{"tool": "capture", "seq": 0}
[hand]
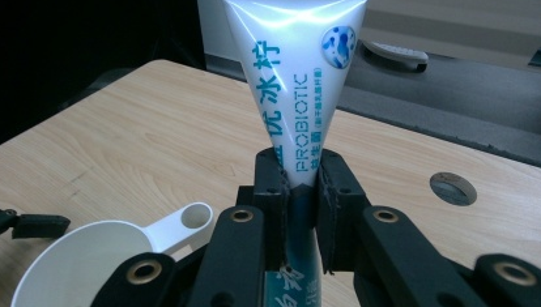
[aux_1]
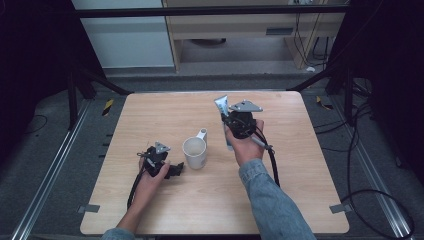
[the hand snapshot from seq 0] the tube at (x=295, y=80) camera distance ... 7.5 cm.
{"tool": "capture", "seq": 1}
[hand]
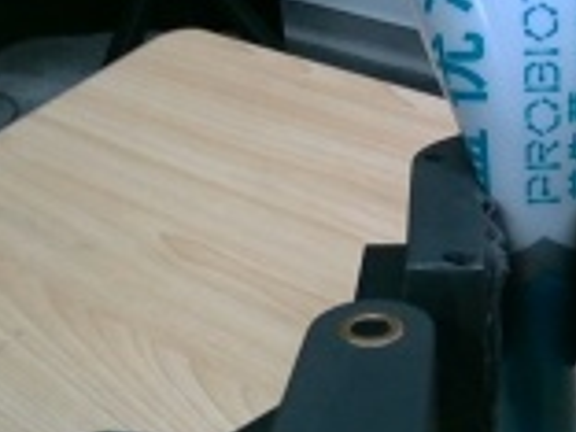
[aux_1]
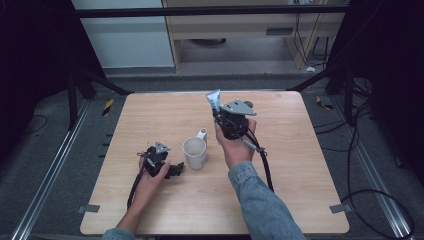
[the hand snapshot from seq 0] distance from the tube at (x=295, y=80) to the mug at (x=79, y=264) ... 20.3 cm.
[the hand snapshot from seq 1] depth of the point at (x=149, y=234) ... 44.6 cm.
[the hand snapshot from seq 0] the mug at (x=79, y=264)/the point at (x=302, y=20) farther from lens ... The mug at (x=79, y=264).
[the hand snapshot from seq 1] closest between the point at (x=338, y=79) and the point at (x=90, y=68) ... The point at (x=338, y=79).
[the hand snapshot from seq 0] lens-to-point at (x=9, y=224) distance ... 25.3 cm.
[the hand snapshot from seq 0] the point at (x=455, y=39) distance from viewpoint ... 109.5 cm.
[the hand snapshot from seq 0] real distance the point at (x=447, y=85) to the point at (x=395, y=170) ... 151.6 cm.
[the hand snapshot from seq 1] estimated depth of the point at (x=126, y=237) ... 44.5 cm.
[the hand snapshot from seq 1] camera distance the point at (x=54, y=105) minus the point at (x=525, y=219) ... 47.6 cm.
